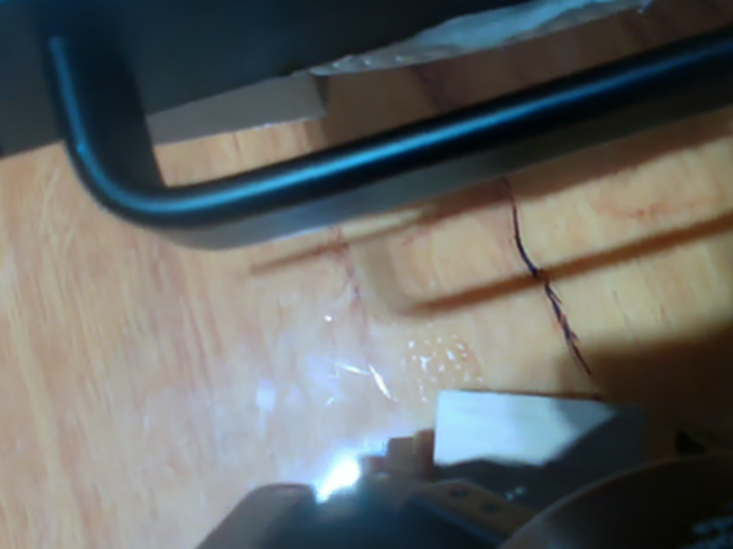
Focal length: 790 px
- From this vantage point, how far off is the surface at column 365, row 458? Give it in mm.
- 242 millimeters
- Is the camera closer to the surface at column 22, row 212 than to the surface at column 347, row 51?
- No
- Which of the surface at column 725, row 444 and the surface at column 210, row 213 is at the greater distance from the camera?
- The surface at column 725, row 444
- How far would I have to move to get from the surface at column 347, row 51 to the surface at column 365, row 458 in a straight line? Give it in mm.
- 150 millimeters
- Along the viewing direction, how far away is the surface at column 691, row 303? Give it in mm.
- 241 millimeters
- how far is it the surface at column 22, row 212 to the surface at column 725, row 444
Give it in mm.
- 231 millimeters
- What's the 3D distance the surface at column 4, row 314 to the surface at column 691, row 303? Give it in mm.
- 216 millimeters
